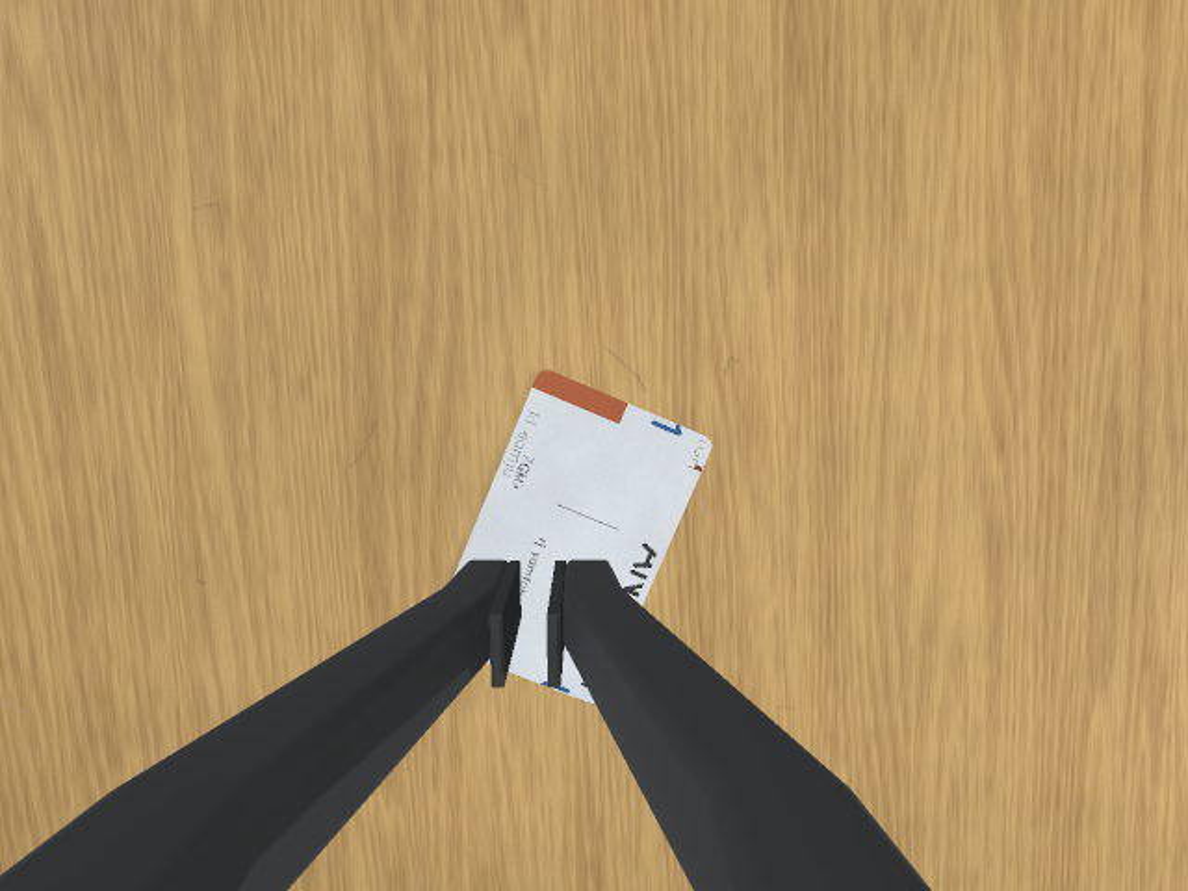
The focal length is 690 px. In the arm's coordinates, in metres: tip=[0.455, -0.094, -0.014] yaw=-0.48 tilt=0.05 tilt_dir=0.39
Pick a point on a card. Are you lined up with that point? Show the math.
Card: at (583, 502)
Going straight down, the gripper lands at: (547, 521)
Error right in the image ≈ 0.011 m
Error up in the image ≈ 0.006 m
Image right, in the arm's axes = (cos(yaw), sin(yaw)) = (cos(-0.48), sin(-0.48)) = (0.887, -0.462)
Image up, in the arm's axes = (-sin(yaw), cos(yaw)) = (0.462, 0.887)
Move = error right × image right + error up × image up = 0.011 × (0.887, -0.462) + 0.006 × (0.462, 0.887) = (0.013, 0.000) m
New position = tip + move = (0.455, -0.094) + (0.013, 0.000) = (0.468, -0.094) m
Length of the move = √(0.013² + 0.000²) = 0.013 m
Lined up (within 0.02 m)? 0.013 < 0.02, so yes
